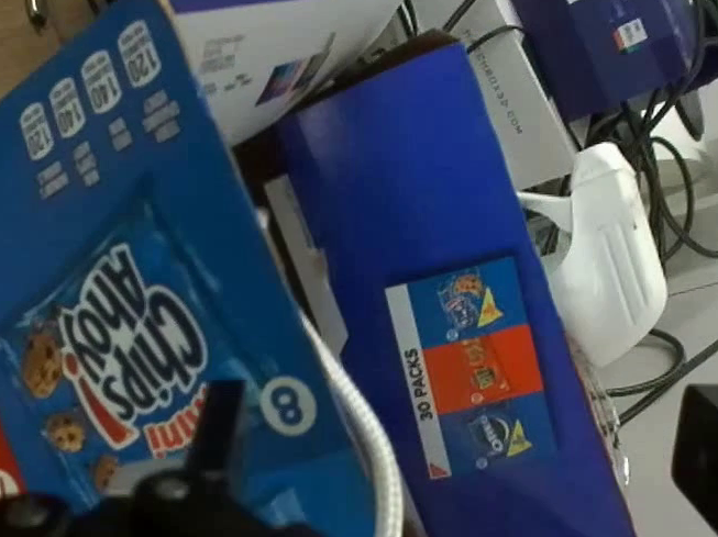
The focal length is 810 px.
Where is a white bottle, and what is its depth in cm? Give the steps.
Position in the image: (607, 258)
Edge pixels: (572, 174), (633, 346)
Size in pixels = √((633 - 572)² + (346 - 174)²) = 182 px
Real size ≈ 8.2 cm
Distance from the camera = focal length · real size / size in pixels = 810 · 8.2 / 182 = 36.5 cm
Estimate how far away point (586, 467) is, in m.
0.310
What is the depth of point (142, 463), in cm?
21.3
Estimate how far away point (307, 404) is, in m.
0.184
